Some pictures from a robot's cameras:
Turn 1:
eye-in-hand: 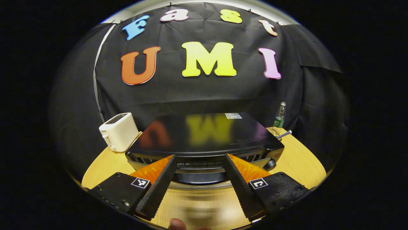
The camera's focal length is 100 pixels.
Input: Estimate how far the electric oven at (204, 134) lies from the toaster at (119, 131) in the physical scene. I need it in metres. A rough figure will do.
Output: The distance is about 0.42 m.
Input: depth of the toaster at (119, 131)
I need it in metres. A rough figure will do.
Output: I'd estimate 0.35 m.
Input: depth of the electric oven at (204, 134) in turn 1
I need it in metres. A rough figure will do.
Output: 0.21 m.
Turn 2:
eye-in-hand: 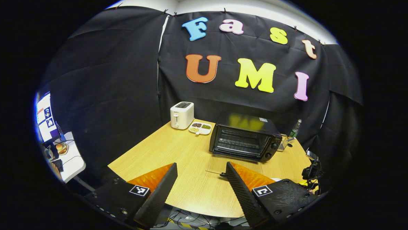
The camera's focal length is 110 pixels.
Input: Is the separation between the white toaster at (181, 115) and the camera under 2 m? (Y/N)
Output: Y
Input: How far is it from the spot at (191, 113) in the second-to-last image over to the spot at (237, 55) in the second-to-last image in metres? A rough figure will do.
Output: Just about 0.54 m.
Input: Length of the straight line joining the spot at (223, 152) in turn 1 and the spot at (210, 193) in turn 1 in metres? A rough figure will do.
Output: My estimate is 0.18 m.
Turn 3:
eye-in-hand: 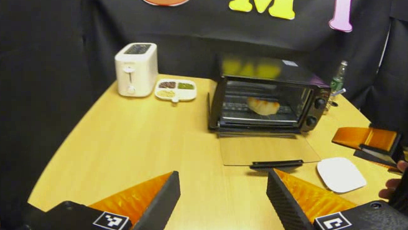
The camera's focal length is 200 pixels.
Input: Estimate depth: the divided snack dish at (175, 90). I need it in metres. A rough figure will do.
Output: I'd estimate 0.72 m.
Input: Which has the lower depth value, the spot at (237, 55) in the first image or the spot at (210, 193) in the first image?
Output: The spot at (210, 193) in the first image is nearer.
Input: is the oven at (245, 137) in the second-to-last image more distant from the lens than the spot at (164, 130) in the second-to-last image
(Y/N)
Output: N
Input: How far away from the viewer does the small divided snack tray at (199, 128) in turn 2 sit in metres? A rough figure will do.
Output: 0.76 m, roughly.
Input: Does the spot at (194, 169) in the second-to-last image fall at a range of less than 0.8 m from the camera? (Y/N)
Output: Y
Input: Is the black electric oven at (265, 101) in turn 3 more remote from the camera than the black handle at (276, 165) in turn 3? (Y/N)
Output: Y
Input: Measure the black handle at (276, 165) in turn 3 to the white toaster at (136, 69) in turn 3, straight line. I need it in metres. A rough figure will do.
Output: Straight line: 0.52 m.
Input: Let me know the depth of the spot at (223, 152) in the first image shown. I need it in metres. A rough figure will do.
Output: 0.15 m, roughly.
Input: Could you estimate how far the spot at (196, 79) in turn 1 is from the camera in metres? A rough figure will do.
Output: 0.57 m from the camera.
